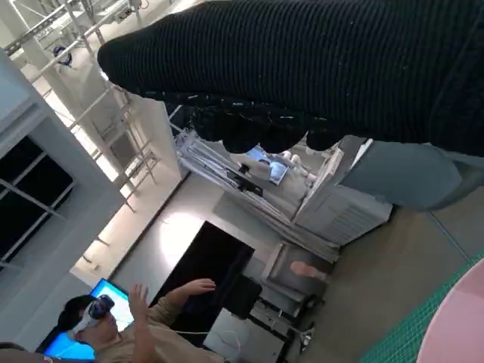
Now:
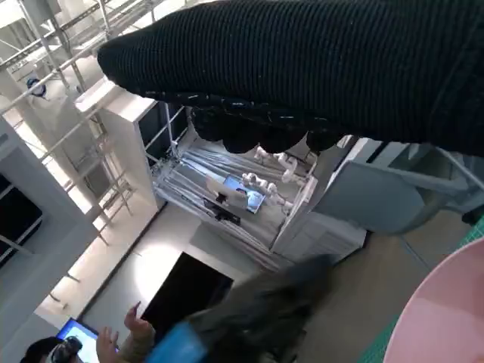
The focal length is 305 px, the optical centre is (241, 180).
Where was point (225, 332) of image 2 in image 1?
moved
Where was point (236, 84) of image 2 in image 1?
on the gripper
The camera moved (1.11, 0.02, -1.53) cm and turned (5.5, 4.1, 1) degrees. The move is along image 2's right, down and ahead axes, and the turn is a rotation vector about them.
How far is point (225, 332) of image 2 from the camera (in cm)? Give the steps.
Same point in image 1: it moved, so can't triangulate
Depth by eye: about 17.0 cm
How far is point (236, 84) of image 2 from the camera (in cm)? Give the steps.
Same point in image 1: it moves with the camera, so can't triangulate
Depth by eye: about 7.5 cm
